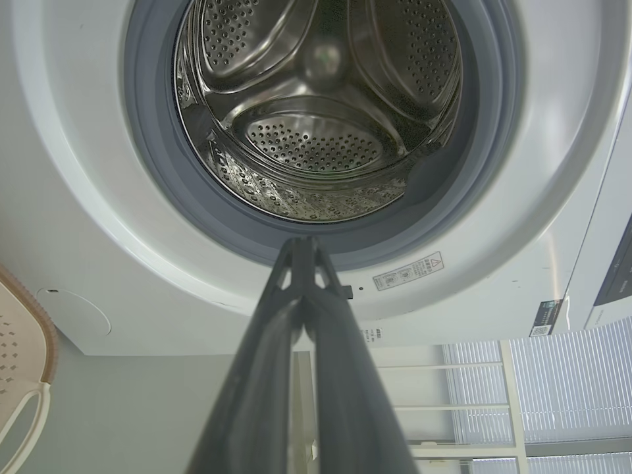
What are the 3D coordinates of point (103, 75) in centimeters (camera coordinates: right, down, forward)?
(-19.2, -14.6, 27.8)

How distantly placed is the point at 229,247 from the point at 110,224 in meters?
0.135

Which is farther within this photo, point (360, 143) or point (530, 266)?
point (360, 143)

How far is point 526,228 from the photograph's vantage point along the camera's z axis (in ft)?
1.055

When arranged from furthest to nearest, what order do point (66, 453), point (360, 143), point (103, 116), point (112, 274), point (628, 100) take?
point (360, 143)
point (66, 453)
point (112, 274)
point (103, 116)
point (628, 100)

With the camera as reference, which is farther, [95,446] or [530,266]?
[95,446]

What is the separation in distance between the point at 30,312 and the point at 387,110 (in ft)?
2.215

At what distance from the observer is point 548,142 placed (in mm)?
277

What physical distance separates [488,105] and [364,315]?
27.1 cm

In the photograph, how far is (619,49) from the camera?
0.728 ft

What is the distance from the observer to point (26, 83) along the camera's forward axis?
0.268m

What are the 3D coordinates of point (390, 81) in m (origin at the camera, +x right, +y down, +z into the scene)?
(0.153, -0.317, 0.653)

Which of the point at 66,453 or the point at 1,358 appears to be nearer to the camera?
the point at 1,358

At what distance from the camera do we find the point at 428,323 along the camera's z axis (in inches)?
15.69

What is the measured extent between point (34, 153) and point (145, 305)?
0.719 feet

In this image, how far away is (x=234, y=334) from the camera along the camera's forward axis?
0.446m

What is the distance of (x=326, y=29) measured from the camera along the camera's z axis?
62.1cm

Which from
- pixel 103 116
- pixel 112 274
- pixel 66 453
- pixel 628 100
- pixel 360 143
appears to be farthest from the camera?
pixel 360 143

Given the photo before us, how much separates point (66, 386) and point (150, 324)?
22.7cm

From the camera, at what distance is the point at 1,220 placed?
366 mm

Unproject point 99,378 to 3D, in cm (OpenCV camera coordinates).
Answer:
(-39.9, 26.1, 58.5)

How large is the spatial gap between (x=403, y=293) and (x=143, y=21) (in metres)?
0.376

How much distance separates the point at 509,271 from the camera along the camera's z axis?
34.3 centimetres
